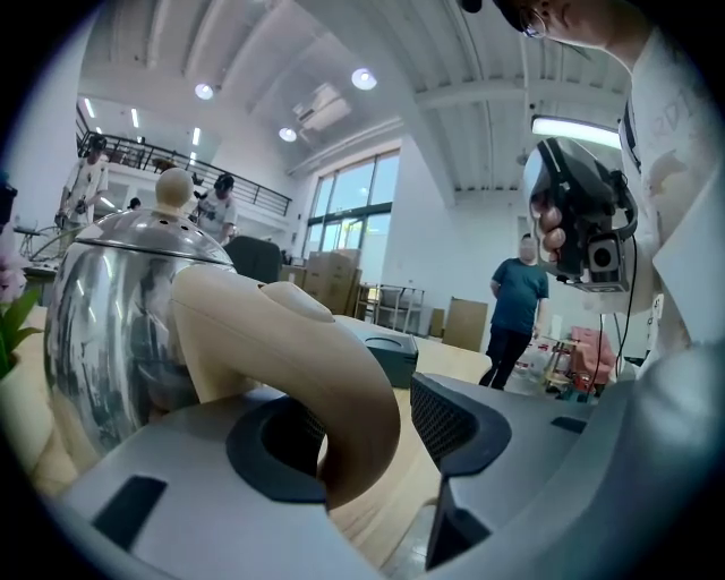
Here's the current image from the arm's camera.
- range delta the spot at (332,175) minus the spot at (432,246): 2.09 m
- measured depth of the spot at (359,184): 4.50 m
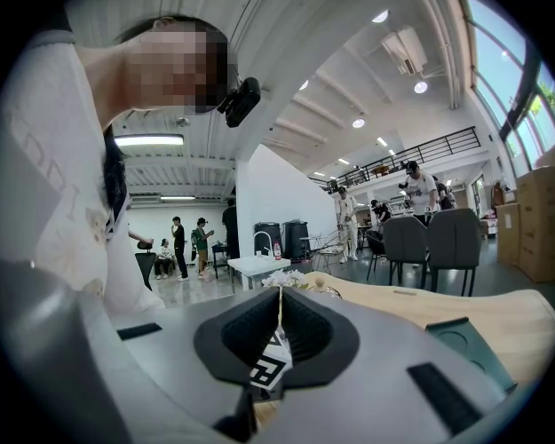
- measured depth of the spot at (305,134): 5.65 m
